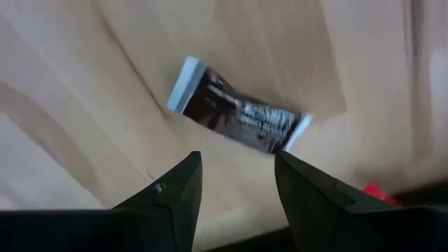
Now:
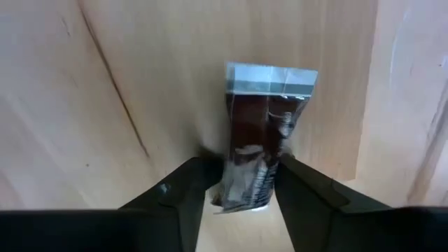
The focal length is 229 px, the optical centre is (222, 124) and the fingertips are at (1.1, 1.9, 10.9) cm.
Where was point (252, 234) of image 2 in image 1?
[268, 174]
